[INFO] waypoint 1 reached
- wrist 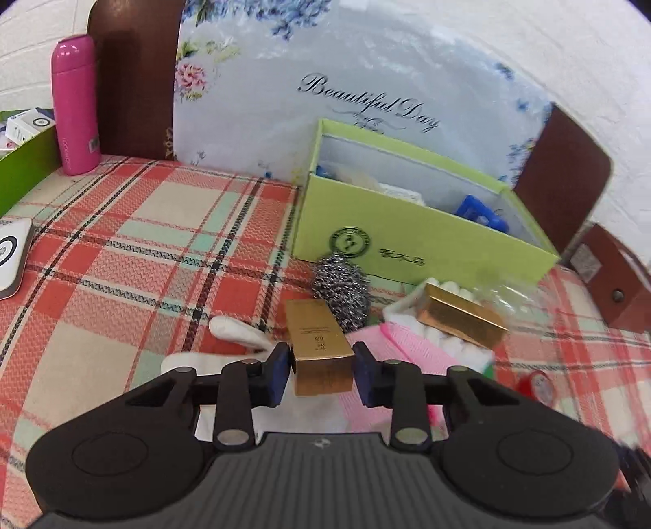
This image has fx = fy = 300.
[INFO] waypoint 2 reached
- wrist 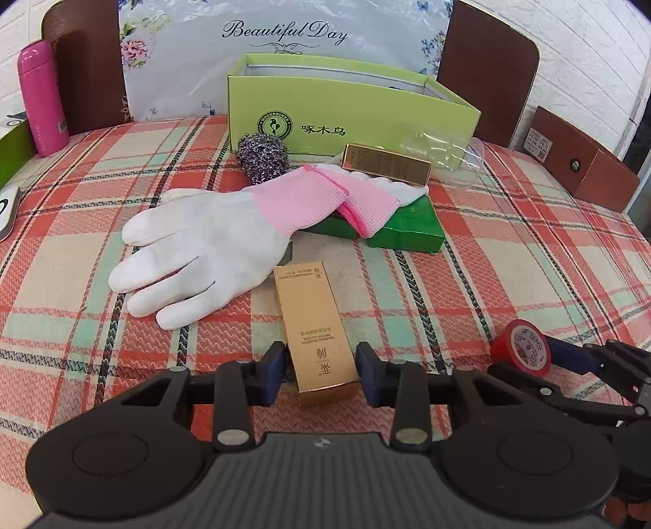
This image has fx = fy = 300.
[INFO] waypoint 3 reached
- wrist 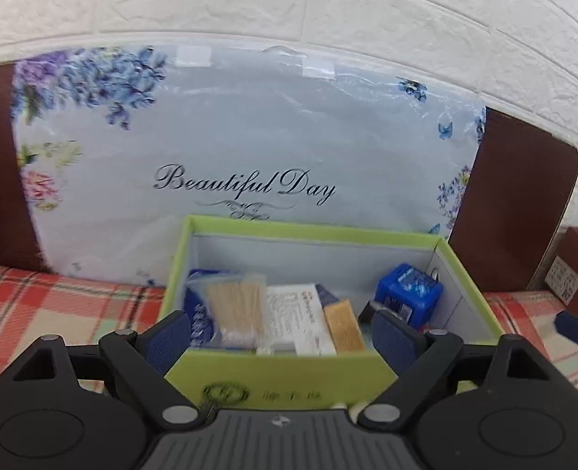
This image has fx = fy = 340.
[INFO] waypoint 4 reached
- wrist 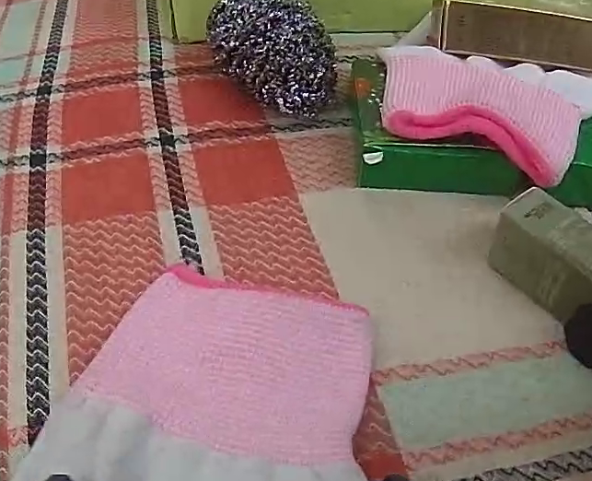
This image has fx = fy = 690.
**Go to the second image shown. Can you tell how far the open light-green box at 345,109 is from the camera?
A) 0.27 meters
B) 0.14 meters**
A

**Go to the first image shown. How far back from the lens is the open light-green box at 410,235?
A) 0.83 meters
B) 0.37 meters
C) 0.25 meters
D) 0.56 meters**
C

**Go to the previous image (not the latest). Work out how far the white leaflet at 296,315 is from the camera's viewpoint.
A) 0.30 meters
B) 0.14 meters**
A

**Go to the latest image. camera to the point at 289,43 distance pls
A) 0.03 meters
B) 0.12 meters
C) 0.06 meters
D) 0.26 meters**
D

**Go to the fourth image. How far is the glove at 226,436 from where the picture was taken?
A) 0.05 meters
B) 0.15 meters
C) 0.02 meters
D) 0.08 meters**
B

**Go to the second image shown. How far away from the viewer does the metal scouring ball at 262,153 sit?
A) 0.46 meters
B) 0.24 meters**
B

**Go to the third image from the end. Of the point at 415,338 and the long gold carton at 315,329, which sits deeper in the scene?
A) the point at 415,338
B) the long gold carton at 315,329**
A

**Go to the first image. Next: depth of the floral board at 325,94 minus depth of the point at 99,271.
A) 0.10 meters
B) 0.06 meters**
A

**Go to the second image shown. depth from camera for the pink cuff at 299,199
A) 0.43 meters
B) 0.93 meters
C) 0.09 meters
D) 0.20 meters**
D

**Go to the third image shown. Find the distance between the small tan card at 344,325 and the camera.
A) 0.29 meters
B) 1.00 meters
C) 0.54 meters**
A

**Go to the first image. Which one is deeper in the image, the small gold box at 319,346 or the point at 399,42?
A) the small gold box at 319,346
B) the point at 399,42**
B

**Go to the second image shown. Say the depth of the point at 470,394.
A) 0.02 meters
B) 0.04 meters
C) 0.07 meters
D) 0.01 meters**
C

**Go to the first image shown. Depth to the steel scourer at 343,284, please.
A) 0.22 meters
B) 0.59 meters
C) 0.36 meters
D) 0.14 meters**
A

